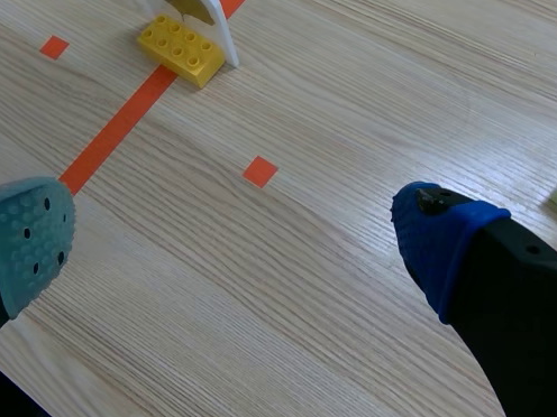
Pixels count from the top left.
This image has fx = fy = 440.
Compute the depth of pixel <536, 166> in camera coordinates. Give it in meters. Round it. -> The depth is 0.33 meters.
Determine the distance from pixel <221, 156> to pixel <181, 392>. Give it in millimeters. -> It comes to 167 millimeters.
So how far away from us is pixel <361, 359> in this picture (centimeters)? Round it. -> The depth is 29 centimeters.
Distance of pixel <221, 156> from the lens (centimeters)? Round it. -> About 34 centimeters.
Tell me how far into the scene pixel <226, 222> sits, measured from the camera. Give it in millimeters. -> It's about 319 millimeters away.
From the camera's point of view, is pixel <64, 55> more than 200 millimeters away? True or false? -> True
